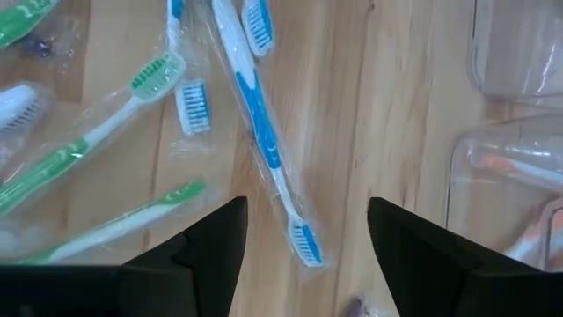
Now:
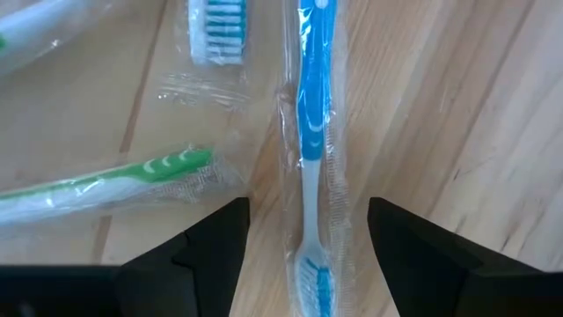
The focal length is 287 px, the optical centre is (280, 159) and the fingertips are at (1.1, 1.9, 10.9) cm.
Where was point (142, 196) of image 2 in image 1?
[168, 214]
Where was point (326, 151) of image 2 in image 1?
[282, 161]
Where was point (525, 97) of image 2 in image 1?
[378, 113]
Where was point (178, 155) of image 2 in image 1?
[184, 187]
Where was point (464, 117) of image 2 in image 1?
[348, 130]
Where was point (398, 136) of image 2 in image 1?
[310, 155]
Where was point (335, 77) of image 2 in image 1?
[271, 121]
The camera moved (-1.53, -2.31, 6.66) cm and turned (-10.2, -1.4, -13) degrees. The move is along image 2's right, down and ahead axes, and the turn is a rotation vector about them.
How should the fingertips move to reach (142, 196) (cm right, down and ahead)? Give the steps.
In image 1: (168, 214)
Lens distortion: small
Without the rotation = (168, 214) rotated by (10.2, 1.4, 13) degrees = (173, 137)
Shift in y = 137 - 196 = -59 px
Pixels from centre = 137 - 159 = -22 px
Depth = (focal length · move down - pixels from centre · move ahead) / shift = (287 · (-2.31) - (-22) · 6.66) / (-59) = (-662.97 - (-146.52)) / (-59) = -516.45 / (-59) = 8.8 cm
Right of the camera = (x - centre x) · depth / focal length = (142 - 280) · 8.8 / 287 = -4.2 cm
Down from the camera = (y - centre y) · depth / focal length = (196 - 159) · 8.8 / 287 = 1.1 cm
Offset = (right, down, depth) - fingertips = (-4.2, 1.1, 8.8) - (1.1, 1.9, 10.9) = (-5.3, -0.8, -2.1) cm
Between the fingers? no
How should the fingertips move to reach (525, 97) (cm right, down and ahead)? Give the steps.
In image 1: (378, 113)
Lens distortion: small
Without the rotation = (378, 113) rotated by (10.2, 1.4, 13) degrees = (404, 84)
Shift in x = 404 - 525 = -121 px
Pixels from centre = 404 - 280 = 124 px
Depth = (focal length · move right - pixels from centre · move ahead) / shift = (287 · (-1.53) - 124 · 6.66) / (-121) = (-439.11 - 825.84) / (-121) = -1264.95 / (-121) = 10.5 cm
Right of the camera = (x - centre x) · depth / focal length = (525 - 280) · 10.5 / 287 = 9.0 cm
Down from the camera = (y - centre y) · depth / focal length = (97 - 159) · 10.5 / 287 = -2.3 cm
Offset = (right, down, depth) - fingertips = (9.0, -2.3, 10.5) - (1.1, 1.9, 10.9) = (7.9, -4.2, -0.4) cm
Between the fingers? no
